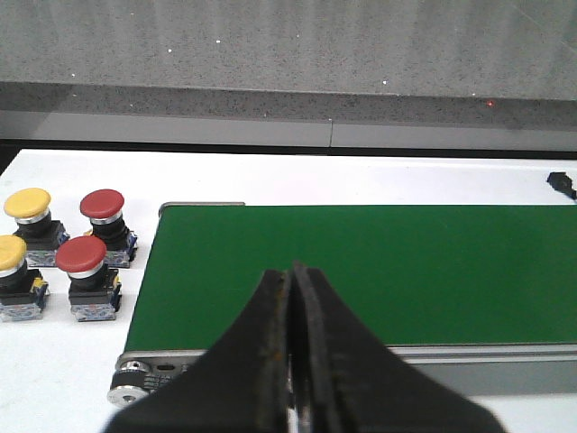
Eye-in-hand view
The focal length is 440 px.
Does the red button at pixel (78,254) measure less than 49 millimetres from side to side? Yes or no?
yes
